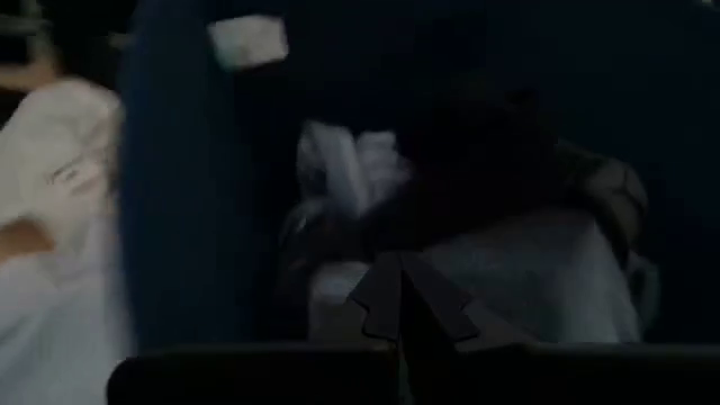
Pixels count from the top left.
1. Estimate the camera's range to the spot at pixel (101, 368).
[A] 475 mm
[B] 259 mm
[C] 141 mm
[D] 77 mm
B
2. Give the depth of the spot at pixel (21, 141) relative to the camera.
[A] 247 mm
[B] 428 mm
B
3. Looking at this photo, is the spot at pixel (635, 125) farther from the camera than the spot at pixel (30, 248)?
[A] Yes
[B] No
B
